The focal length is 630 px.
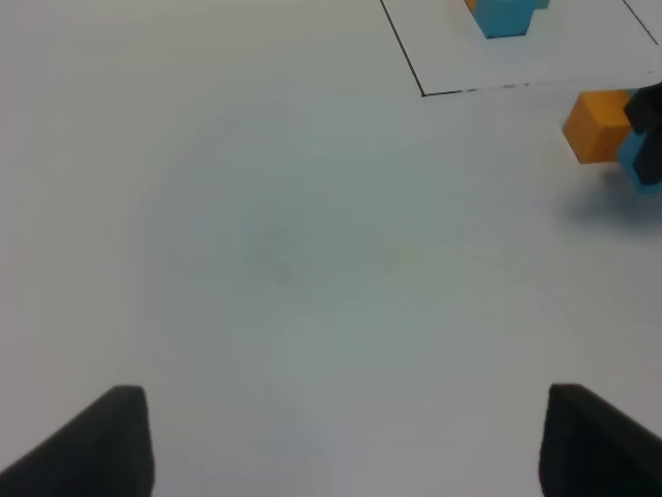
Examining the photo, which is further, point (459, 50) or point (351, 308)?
point (459, 50)

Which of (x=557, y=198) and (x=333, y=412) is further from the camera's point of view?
(x=557, y=198)

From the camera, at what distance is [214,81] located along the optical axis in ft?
1.738

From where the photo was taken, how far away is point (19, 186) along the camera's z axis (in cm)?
44.9

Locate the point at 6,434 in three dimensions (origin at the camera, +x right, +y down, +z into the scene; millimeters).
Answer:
(-174, 100, 343)

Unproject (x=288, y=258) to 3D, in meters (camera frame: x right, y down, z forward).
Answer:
(-0.028, 0.007, 0.424)

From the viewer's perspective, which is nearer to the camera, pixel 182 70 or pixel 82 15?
pixel 182 70

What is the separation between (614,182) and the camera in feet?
1.592

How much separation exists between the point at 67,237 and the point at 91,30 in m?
0.230

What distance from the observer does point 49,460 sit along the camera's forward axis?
97mm

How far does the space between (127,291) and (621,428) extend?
0.347 metres

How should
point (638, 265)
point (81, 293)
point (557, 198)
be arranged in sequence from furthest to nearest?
1. point (557, 198)
2. point (638, 265)
3. point (81, 293)

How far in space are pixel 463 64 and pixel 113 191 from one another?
12.55 inches

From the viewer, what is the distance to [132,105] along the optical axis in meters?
0.506

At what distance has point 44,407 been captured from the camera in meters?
0.353

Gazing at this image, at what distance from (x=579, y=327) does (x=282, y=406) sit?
196mm

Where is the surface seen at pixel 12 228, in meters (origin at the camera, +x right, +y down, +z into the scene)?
(-0.212, -0.013, 0.427)

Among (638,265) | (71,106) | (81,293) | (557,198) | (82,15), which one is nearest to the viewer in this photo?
(81,293)

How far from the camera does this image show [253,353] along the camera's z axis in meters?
0.380

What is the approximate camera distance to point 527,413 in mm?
366

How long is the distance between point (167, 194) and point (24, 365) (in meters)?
0.149

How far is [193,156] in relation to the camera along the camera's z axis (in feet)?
1.565

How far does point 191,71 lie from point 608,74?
0.366m
